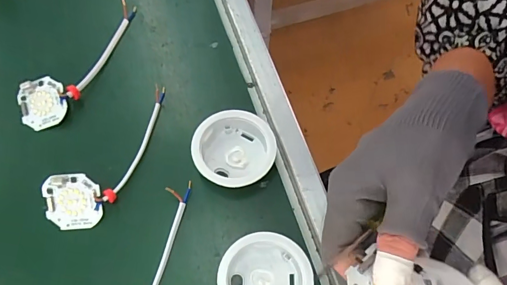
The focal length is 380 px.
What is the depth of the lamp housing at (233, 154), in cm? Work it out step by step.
Edge pixels: (190, 149), (277, 149)
Real size ≈ 7.8 cm
Apparent size = 277 - 190 = 87 px
Distance = focal length · real size / apparent size = 380 · 7.8 / 87 = 34.1 cm
